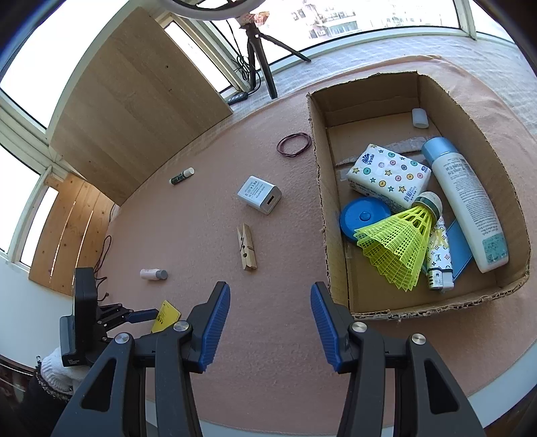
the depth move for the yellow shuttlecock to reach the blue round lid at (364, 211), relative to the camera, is farther
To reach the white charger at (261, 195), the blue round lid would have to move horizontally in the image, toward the left.
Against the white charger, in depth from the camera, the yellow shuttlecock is closer.
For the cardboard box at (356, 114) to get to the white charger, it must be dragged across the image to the left.
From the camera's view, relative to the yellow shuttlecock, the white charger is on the left.
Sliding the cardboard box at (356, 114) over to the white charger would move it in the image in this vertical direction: down.
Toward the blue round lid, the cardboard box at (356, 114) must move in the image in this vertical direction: down.
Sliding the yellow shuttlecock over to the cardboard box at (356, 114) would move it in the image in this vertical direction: up.
